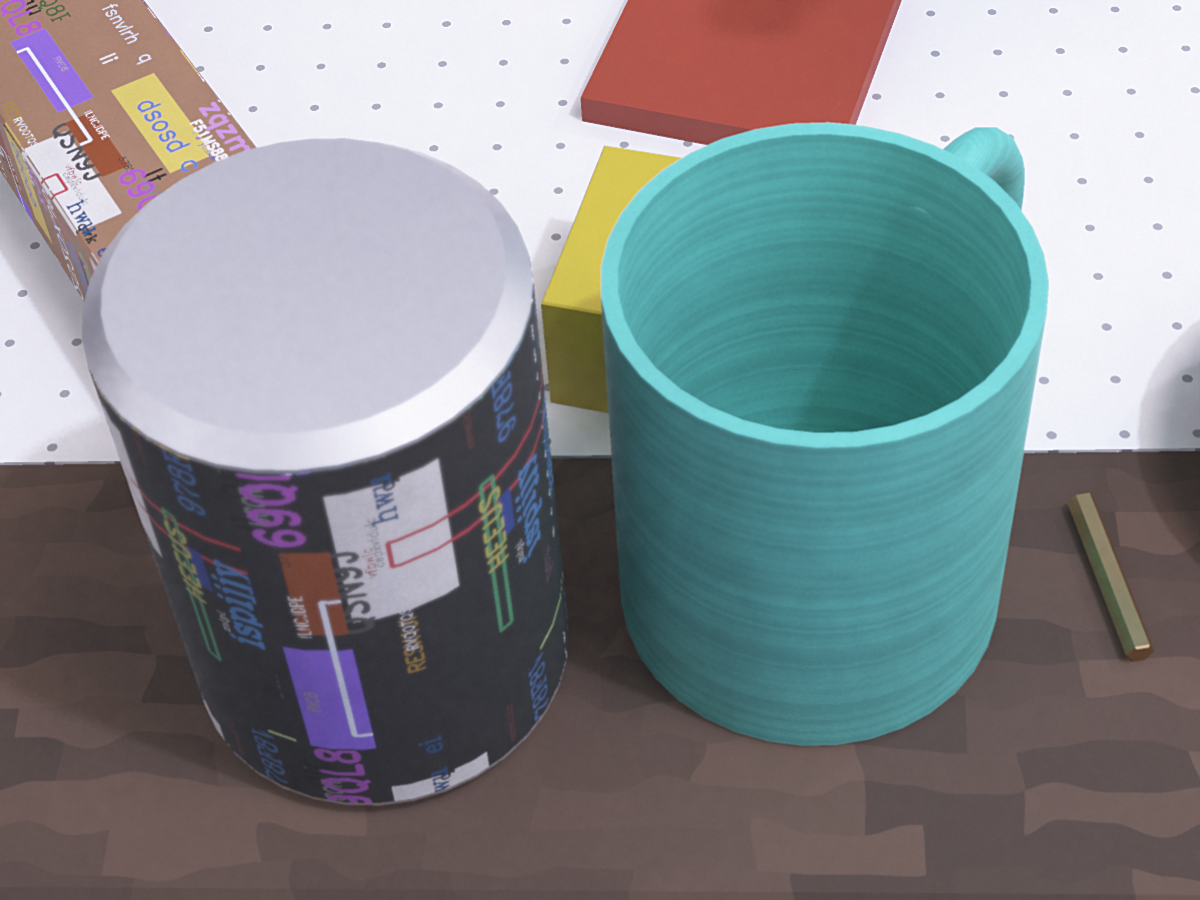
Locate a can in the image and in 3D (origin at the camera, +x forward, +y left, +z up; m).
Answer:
(341, 460), at (0.334, 0.040, -0.002)

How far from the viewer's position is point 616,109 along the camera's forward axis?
1.732ft

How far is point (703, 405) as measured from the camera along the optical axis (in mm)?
356

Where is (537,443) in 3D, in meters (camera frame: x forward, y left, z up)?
(0.373, 0.011, 0.001)

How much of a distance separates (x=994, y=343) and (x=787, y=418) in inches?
2.58

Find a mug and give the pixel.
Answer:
(820, 337)

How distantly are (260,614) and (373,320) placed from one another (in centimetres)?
5.6

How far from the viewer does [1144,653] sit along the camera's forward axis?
42.8 centimetres

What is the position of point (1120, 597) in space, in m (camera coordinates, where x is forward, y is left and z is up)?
(0.434, -0.104, -0.029)

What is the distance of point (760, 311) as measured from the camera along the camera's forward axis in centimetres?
43.1

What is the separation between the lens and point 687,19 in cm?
54.5

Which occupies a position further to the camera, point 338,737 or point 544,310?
point 544,310

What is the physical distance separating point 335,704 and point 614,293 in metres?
0.09

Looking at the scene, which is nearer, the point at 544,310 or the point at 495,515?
the point at 495,515

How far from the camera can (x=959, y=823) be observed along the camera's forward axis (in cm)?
40.9

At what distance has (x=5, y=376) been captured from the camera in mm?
490

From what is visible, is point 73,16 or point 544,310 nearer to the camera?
point 544,310

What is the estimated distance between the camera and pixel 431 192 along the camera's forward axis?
1.197 ft

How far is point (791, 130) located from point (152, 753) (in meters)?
0.17
